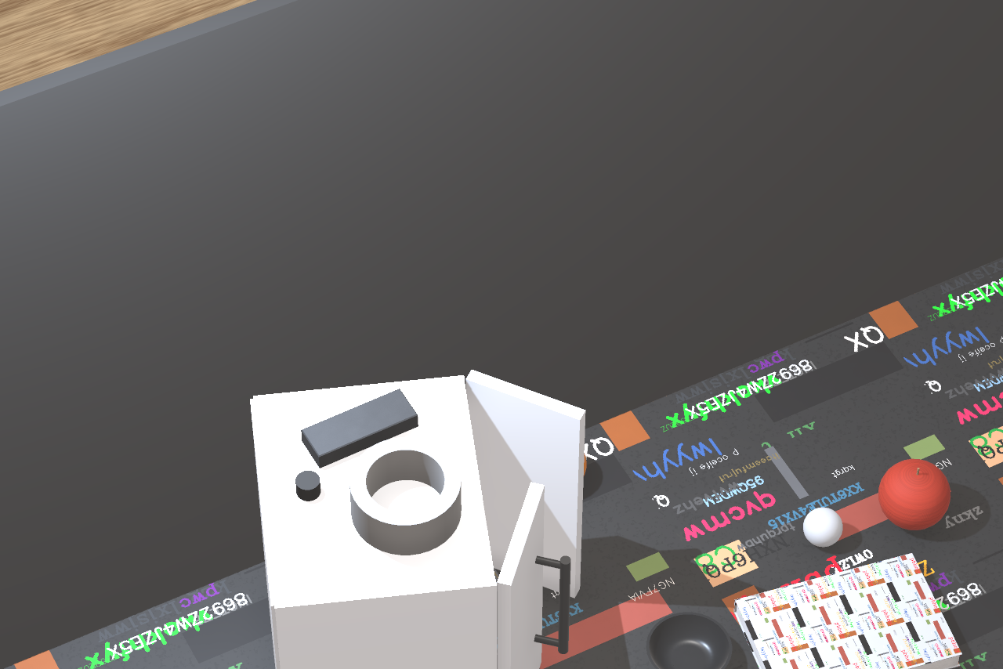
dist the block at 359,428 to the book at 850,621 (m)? The estimated distance from the book at 850,621 to the block at 359,428 is 0.59 meters.
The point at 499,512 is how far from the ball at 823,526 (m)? Taking depth into account, the ball at 823,526 and the point at 499,512 are 0.36 meters apart.
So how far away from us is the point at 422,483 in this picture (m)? Judging by eye, the point at 422,483 is 3.26 meters from the camera.
